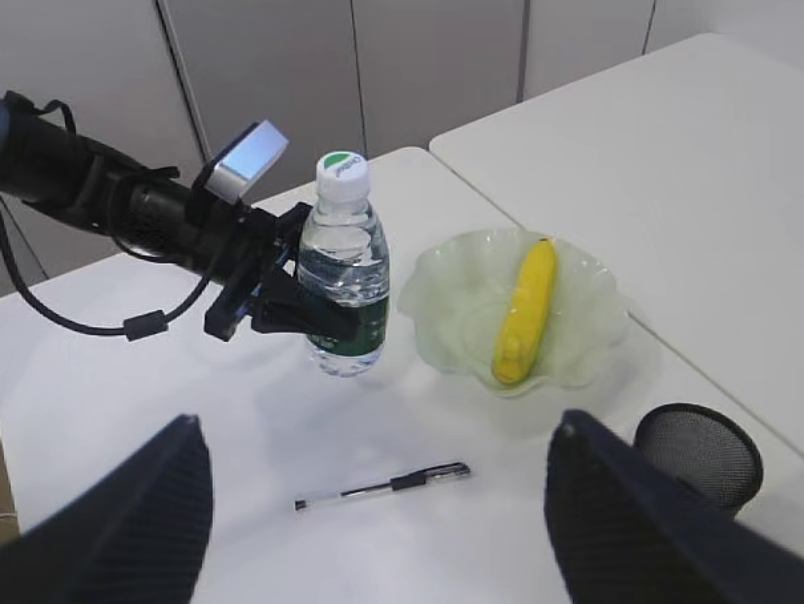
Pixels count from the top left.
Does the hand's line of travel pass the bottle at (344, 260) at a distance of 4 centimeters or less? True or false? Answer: false
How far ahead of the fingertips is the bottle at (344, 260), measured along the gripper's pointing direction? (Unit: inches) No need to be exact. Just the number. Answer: 13
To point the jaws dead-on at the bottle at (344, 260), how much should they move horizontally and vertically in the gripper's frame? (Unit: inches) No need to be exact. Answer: 1 left, 4 down
